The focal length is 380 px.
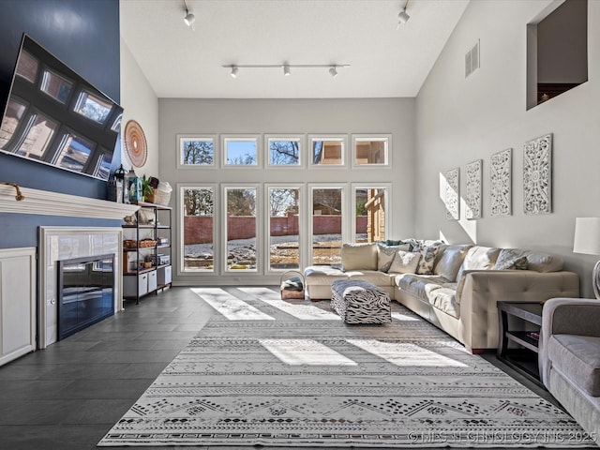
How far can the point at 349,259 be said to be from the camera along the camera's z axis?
652 centimetres

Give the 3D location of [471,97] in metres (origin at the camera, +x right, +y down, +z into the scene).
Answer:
(2.43, -1.82, 5.46)

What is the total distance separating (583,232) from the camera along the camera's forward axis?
2785 millimetres

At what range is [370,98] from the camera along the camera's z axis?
25.6 feet

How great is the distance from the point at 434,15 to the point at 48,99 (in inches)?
207

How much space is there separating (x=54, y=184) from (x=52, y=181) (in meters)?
0.05

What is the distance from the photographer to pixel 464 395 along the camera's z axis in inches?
101

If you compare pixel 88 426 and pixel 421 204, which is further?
pixel 421 204

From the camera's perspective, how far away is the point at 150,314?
5047 mm

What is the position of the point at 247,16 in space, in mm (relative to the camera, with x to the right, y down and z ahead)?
(-785, -3089, 5680)

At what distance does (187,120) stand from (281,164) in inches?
82.6

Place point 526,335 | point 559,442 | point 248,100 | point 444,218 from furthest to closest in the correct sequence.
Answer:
point 248,100 → point 444,218 → point 526,335 → point 559,442

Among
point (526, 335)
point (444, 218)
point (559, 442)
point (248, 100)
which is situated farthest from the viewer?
point (248, 100)

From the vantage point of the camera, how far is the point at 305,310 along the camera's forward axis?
16.9 feet

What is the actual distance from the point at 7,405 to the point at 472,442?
2.82 meters

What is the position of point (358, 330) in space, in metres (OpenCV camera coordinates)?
(0.64, 1.14, 4.16)

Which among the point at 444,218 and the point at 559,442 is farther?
the point at 444,218

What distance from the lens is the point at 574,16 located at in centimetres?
477

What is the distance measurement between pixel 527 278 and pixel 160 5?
18.8 ft

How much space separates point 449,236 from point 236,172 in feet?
13.8

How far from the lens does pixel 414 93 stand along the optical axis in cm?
766

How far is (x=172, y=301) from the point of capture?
19.5 feet

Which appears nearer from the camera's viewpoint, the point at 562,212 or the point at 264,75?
the point at 562,212
